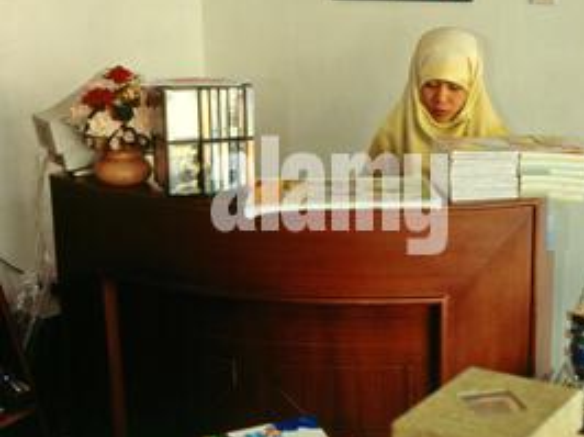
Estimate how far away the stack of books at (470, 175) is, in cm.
258.2
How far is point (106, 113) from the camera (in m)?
2.666
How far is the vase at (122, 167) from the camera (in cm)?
273.4
